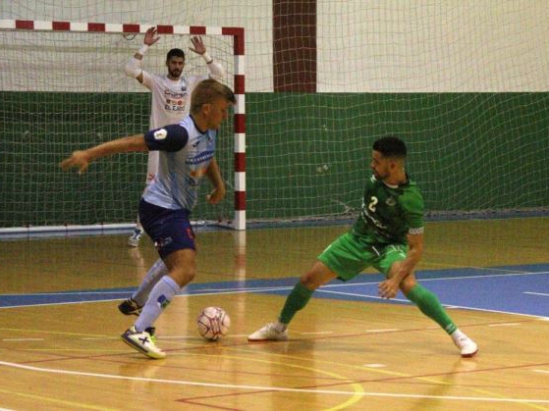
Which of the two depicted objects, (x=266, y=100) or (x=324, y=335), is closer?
(x=324, y=335)

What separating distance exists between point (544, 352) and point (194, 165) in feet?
8.69

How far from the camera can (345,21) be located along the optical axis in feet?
111

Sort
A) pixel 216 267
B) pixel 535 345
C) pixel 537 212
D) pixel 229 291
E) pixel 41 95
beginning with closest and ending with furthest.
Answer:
pixel 535 345 < pixel 229 291 < pixel 216 267 < pixel 41 95 < pixel 537 212

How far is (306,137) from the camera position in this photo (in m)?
33.1

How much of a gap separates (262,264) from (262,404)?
12311mm

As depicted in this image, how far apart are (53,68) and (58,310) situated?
40.8ft

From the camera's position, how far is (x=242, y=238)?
28.1 metres

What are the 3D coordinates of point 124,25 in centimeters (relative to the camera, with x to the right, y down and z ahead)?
(-205, -246, 2821)

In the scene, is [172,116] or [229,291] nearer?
[229,291]

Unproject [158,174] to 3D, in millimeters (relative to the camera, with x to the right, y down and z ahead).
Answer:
(-785, -213, 14016)

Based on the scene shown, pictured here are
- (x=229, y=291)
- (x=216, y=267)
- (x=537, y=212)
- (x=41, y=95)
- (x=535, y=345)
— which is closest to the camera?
(x=535, y=345)

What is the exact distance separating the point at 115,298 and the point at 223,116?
190 inches

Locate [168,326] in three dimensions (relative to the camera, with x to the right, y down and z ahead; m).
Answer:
(-0.81, 0.92, 15.73)

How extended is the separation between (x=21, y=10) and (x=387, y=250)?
629 inches

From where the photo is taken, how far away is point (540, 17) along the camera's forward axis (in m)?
36.5

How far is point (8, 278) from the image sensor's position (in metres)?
21.1

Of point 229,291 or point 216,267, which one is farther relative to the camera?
point 216,267

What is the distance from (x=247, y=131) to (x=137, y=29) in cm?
426

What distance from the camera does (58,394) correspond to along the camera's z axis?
36.9 feet

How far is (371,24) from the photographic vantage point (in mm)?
34217

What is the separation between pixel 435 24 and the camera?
3496 cm

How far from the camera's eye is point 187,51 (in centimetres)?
3139
